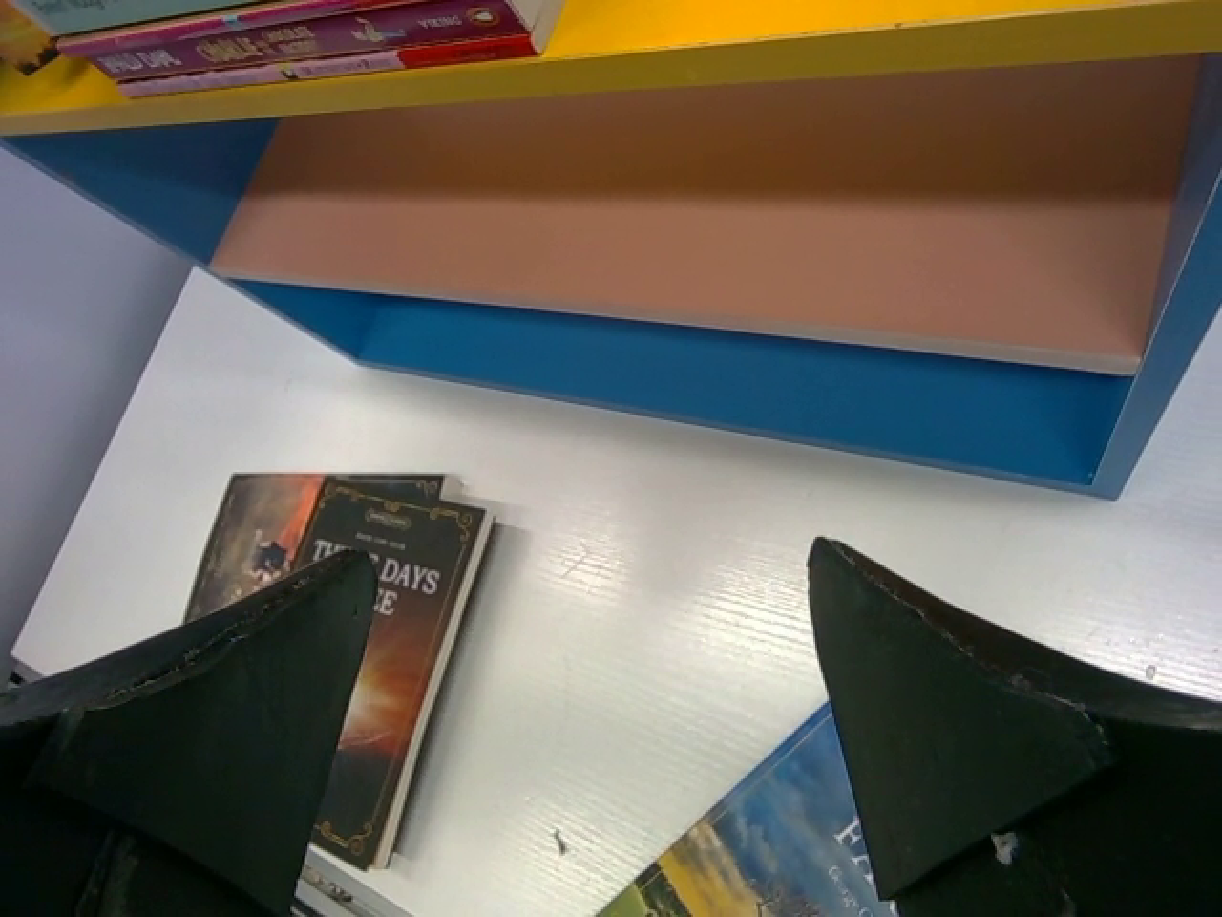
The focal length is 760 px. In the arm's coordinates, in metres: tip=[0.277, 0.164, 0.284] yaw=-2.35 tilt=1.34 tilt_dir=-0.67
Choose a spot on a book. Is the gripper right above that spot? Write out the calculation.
Book: at (778, 849)
Going straight down, the gripper lands at: (838, 712)
Offset right in the picture ≈ -0.031 m
Offset up in the picture ≈ -0.059 m
Picture right, in the arm's axes = (cos(yaw), sin(yaw)) = (cos(-2.35), sin(-2.35)) = (-0.703, -0.711)
Picture up, in the arm's axes = (-sin(yaw), cos(yaw)) = (0.711, -0.703)
Move = offset right · picture right + offset up · picture up = -0.031 · (-0.703, -0.711) + (-0.059) · (0.711, -0.703) = (-0.020, 0.064) m
Goal = tip + move = (0.277, 0.164) + (-0.020, 0.064) = (0.257, 0.228) m
Distance to move = √((-0.020)² + 0.064²) = 0.067 m
Lined up (within 0.02 m)? 0.067 ≥ 0.02, so no
